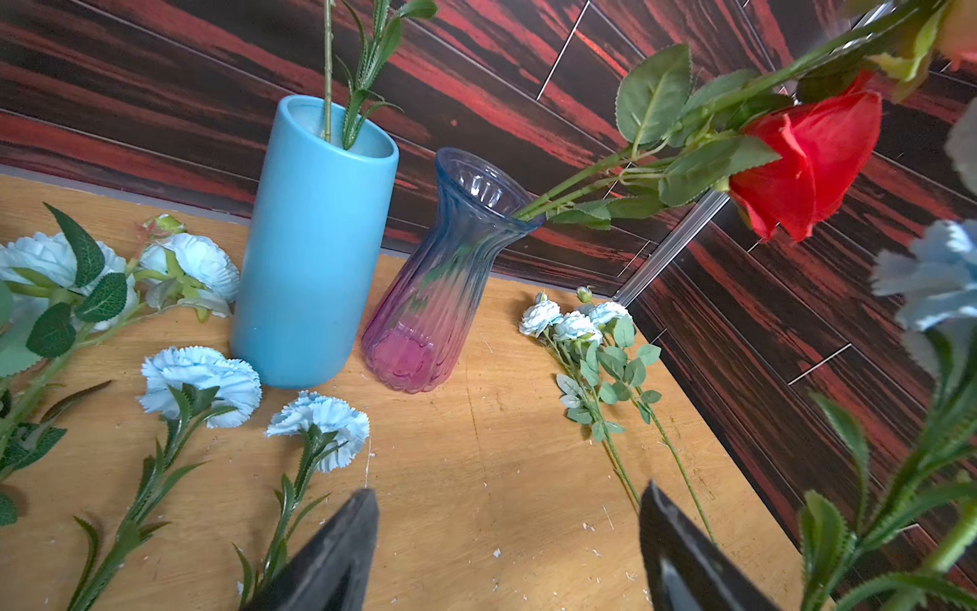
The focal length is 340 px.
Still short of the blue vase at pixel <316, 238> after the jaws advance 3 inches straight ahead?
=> Yep.
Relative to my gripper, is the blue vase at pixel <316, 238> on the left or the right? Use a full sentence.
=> To center on the blue vase at pixel <316, 238>, the arm must translate left.
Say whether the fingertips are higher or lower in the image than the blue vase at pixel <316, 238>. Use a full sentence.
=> In the image, the fingertips appear lower than the blue vase at pixel <316, 238>.
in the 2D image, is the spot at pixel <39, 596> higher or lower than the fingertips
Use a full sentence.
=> In the 2D image, the spot at pixel <39, 596> appears lower than the fingertips.
